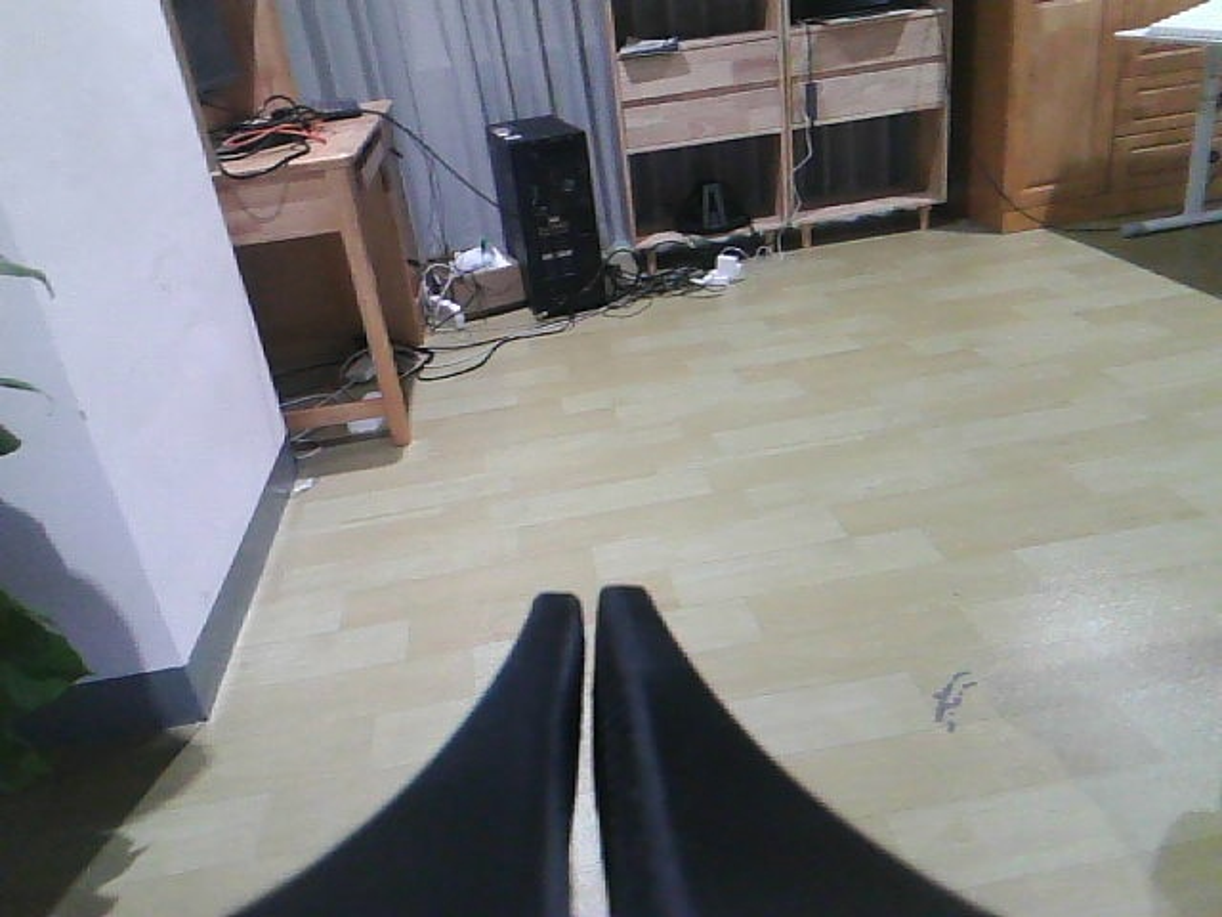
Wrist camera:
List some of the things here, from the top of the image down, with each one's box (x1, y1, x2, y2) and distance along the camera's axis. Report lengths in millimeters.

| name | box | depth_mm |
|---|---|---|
| gray curtain | [279, 0, 628, 256] | 3551 |
| wooden cabinet | [957, 0, 1201, 231] | 3279 |
| wooden shelf unit | [607, 0, 953, 246] | 3350 |
| wooden cabinet | [787, 0, 951, 235] | 3342 |
| wooden cabinet | [609, 0, 785, 245] | 3292 |
| wooden desk | [214, 115, 422, 445] | 2153 |
| black computer tower | [487, 117, 607, 315] | 2995 |
| white power strip | [693, 254, 743, 290] | 3317 |
| white power strip | [430, 294, 466, 329] | 3250 |

